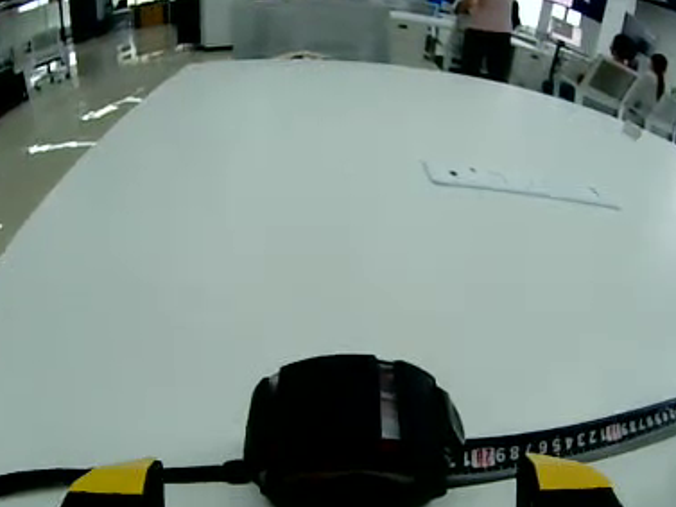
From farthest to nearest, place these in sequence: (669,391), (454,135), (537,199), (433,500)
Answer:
(454,135) → (537,199) → (669,391) → (433,500)

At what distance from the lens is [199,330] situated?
230 millimetres

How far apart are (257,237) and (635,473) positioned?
33.4 centimetres

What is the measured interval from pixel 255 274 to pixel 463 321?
0.500 feet

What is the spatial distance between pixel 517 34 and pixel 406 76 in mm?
3177

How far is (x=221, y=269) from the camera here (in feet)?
0.898

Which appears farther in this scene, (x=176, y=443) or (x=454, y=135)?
(x=454, y=135)

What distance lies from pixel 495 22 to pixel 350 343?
304.7cm

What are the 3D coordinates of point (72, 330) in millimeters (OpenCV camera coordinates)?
(-188, 51, 217)

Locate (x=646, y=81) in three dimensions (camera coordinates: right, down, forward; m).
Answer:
(2.697, -1.608, 2.285)

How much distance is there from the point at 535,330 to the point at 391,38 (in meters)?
0.944

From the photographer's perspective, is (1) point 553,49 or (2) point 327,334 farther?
(1) point 553,49

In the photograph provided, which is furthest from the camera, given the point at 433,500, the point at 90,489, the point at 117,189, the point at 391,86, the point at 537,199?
the point at 391,86

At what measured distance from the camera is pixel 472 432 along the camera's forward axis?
188 millimetres

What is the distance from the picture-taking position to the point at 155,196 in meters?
0.344

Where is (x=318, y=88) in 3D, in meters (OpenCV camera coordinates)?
(-0.038, -0.296, 0.638)

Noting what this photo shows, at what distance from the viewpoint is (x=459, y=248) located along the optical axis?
31.5 cm

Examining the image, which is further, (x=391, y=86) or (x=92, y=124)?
(x=92, y=124)

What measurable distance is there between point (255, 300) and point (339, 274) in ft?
0.212

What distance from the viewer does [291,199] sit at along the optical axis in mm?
349

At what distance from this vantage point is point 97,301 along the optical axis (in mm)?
239

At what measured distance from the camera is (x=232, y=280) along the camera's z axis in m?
0.266

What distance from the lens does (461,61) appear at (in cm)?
272.1
